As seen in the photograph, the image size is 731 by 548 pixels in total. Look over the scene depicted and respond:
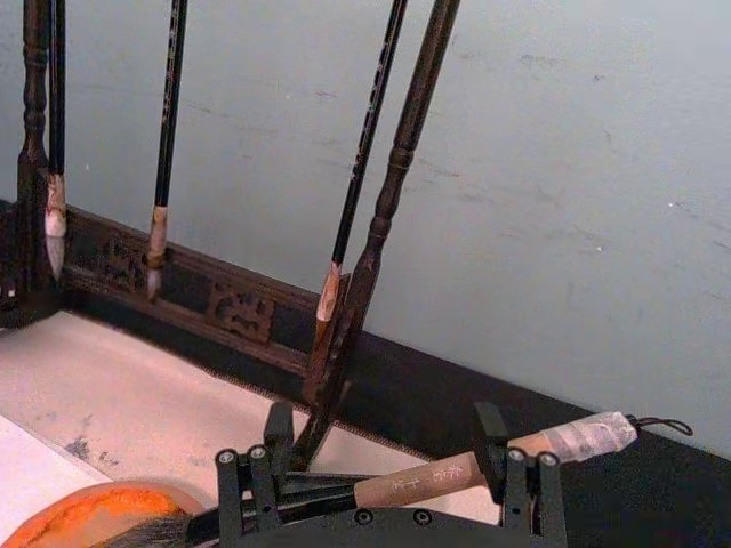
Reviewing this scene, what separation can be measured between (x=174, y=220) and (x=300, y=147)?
179mm

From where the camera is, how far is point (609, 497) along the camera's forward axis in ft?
1.091

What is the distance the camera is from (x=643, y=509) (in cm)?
33.1

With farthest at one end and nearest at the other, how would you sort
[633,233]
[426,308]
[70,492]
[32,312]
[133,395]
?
[426,308] → [633,233] → [32,312] → [133,395] → [70,492]

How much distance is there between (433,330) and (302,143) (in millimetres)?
228

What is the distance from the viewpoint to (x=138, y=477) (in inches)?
10.08

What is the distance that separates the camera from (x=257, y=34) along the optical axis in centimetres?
41.5

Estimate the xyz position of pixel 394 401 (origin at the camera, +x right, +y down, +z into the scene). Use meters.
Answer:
(0.027, 0.107, 0.379)

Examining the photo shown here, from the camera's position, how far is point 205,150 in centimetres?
46.8

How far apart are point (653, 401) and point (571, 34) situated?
335 millimetres

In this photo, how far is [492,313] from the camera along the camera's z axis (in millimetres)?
437

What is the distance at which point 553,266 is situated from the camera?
408 millimetres

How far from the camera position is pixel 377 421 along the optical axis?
1.147ft

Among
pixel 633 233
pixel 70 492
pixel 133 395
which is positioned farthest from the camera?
pixel 633 233

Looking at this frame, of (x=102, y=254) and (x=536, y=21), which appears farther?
(x=536, y=21)

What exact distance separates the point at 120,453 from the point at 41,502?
0.147 ft

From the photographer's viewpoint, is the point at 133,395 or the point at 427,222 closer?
the point at 133,395

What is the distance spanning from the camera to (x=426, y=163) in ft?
1.347

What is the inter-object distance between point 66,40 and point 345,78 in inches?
12.30

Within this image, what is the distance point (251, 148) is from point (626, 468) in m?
0.444

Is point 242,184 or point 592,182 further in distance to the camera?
point 242,184

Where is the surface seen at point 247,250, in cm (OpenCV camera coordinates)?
(-12.6, -2.6, 49.2)

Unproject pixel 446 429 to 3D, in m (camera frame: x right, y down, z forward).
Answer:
(0.067, 0.125, 0.360)
